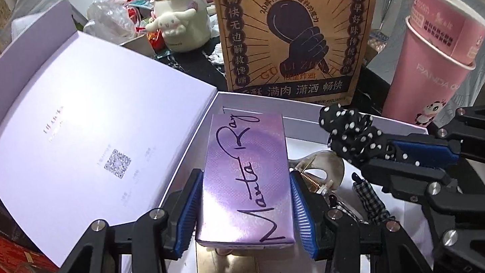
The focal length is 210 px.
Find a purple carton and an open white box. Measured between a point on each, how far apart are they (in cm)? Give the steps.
Purple carton: at (246, 179), depth ≈ 11.0 cm
Open white box: at (311, 122), depth ≈ 19.3 cm
Gap in the image plane ≈ 7.2 cm
Depth gap = 19.3 − 11.0 = 8.3 cm
Straight-line distance = √(gap in the image plane² + depth gap²) = √(7.2² + 8.3²) = 11.0 cm
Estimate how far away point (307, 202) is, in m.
0.086
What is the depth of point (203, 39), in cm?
34.8
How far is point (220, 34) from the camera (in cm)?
16.1
